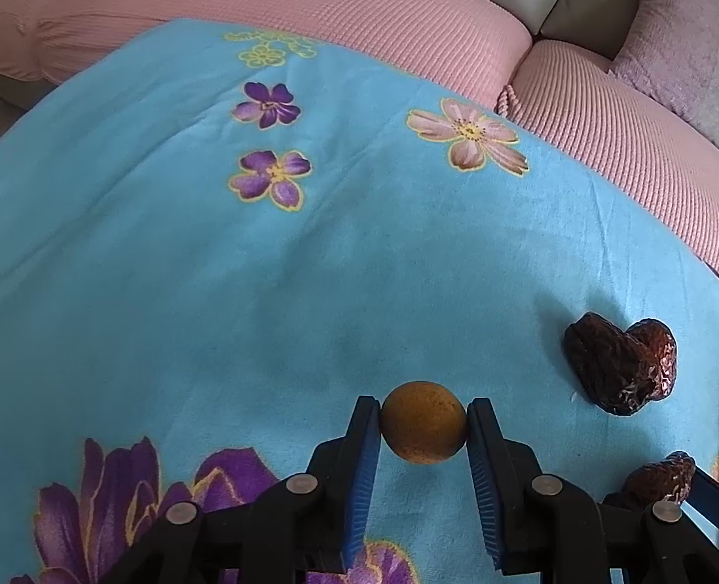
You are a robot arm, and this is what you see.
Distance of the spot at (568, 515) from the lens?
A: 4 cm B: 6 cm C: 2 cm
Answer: B
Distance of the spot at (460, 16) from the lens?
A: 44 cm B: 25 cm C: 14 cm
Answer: A
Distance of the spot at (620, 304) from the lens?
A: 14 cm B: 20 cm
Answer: B
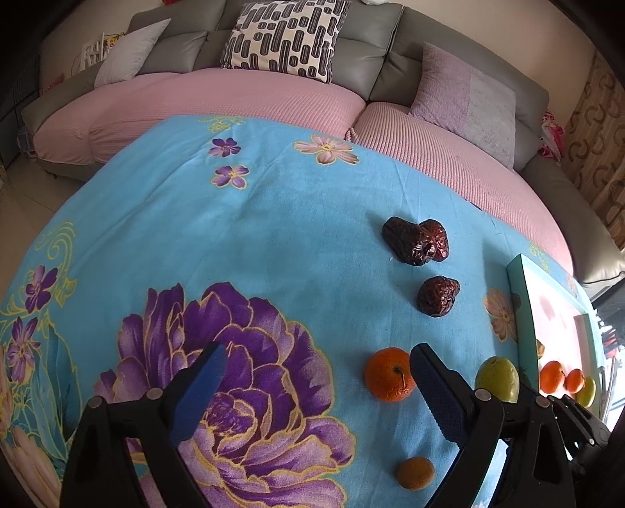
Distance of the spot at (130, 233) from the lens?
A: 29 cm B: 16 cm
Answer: B
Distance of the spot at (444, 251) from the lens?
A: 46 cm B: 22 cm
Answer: B
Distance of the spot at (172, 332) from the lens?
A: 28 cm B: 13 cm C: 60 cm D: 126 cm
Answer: B
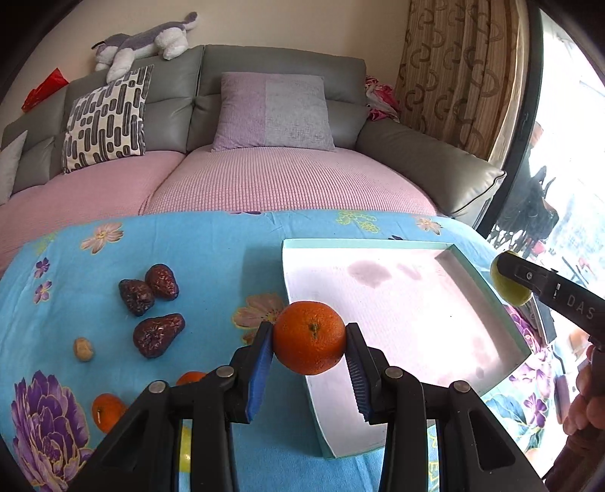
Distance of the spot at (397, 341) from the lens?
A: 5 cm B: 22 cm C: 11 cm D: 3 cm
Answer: B
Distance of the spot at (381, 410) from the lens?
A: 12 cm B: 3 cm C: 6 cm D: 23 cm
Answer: C
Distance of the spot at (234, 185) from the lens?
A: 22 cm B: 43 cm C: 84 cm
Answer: B
